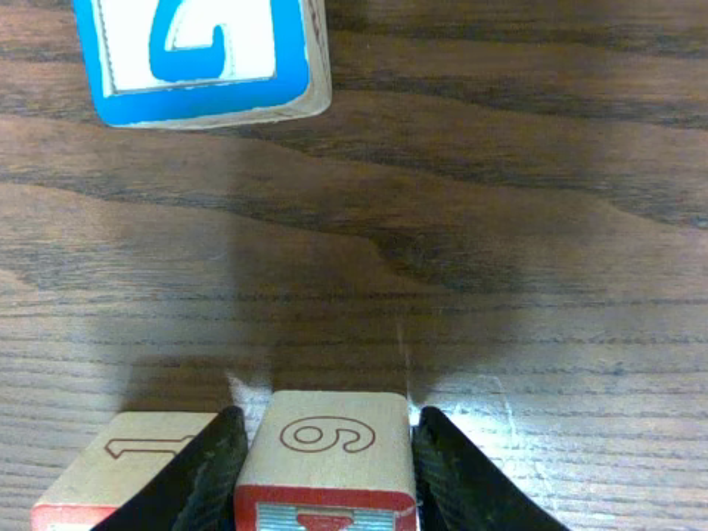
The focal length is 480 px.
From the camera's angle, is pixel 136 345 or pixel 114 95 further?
pixel 136 345

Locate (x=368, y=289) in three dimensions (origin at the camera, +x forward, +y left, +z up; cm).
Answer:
(9.8, -0.3, -0.5)

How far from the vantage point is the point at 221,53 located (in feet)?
0.195

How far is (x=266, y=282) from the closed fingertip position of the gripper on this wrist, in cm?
3.3

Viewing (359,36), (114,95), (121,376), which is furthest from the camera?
(121,376)

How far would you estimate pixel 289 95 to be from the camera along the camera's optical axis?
0.060m

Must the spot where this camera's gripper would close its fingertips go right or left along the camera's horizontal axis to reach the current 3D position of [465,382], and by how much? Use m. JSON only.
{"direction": "right", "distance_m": 0.030}

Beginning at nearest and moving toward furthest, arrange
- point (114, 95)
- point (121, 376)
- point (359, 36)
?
point (114, 95) < point (359, 36) < point (121, 376)

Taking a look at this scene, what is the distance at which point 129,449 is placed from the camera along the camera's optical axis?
9.5 cm

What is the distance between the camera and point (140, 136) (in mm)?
92

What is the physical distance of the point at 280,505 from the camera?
0.247ft

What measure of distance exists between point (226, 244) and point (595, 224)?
72 millimetres

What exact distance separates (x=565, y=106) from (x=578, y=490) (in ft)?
0.267

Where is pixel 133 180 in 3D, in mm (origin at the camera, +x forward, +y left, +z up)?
(95, 45, 17)

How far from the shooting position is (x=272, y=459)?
82 mm

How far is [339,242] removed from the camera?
96mm

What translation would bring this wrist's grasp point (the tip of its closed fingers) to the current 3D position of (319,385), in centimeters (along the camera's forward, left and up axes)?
(0.9, 0.1, 0.8)

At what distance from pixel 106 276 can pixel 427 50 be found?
0.260 ft

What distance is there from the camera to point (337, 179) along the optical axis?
9.3 cm

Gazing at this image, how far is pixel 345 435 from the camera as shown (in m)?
0.088

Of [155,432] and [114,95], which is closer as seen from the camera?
[114,95]

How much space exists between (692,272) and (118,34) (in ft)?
0.346

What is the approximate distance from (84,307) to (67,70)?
1.94 inches

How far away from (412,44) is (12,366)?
4.43 inches

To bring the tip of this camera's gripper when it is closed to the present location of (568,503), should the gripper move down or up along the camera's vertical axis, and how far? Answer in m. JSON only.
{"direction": "down", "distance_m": 0.019}

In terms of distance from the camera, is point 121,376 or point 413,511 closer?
point 413,511

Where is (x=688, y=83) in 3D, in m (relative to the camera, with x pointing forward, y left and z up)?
(0.086, -0.058, 0.032)
